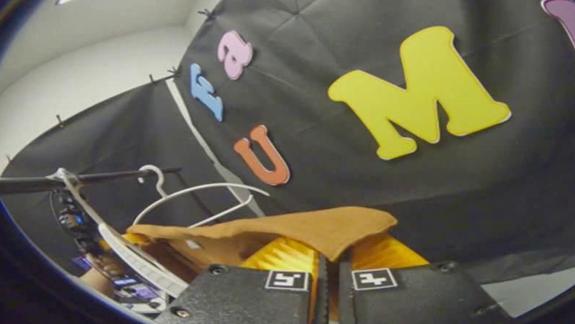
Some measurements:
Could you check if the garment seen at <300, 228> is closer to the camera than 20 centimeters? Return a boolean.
true
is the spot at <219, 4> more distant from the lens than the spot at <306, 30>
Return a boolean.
true
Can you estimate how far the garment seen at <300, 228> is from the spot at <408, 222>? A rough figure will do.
70 centimeters
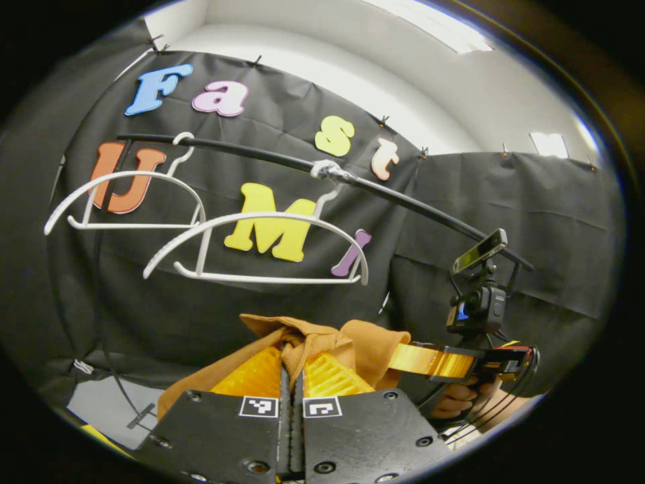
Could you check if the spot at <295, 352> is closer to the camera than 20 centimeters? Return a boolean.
true
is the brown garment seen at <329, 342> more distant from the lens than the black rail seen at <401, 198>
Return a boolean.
false
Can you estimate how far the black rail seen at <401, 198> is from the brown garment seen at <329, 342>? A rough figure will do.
22 centimeters
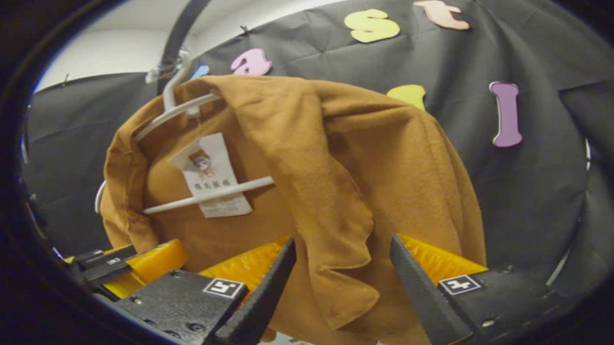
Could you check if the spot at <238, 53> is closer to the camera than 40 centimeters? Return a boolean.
false
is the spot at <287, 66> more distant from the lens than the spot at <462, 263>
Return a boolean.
true
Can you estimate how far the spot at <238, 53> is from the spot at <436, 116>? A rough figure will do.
87 centimeters
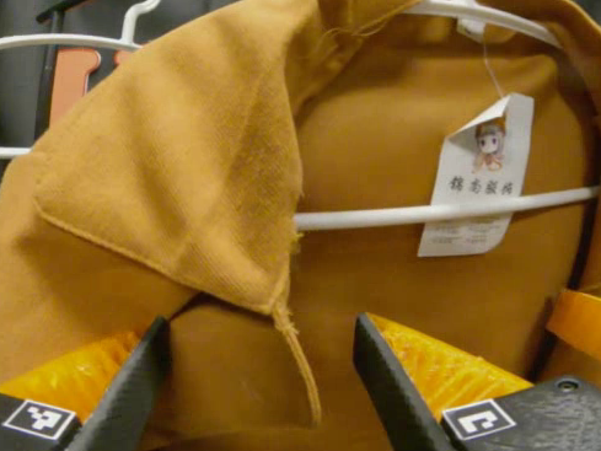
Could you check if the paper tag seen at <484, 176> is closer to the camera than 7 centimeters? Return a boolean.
false
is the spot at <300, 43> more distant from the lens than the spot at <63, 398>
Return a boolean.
true
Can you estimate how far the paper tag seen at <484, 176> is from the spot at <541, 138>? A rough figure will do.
4 centimeters
